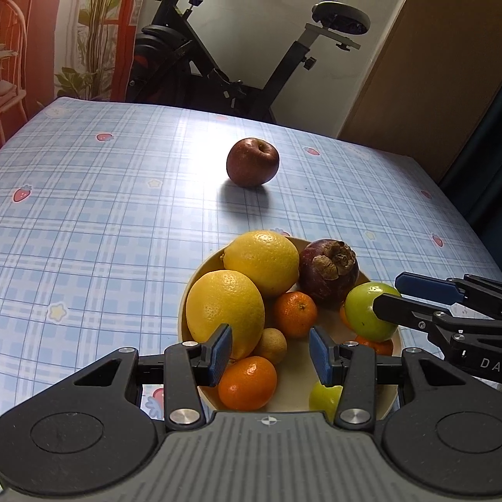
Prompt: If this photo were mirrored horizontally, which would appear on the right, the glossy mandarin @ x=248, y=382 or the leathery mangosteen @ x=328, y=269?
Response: The glossy mandarin

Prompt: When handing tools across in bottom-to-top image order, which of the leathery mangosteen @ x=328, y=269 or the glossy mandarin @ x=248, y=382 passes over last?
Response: The leathery mangosteen

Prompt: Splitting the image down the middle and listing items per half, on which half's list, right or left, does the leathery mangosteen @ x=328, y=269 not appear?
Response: Left

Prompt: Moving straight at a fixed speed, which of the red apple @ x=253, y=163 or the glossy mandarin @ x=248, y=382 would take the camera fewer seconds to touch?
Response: The glossy mandarin

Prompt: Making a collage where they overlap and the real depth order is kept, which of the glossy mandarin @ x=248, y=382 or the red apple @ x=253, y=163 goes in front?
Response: The glossy mandarin

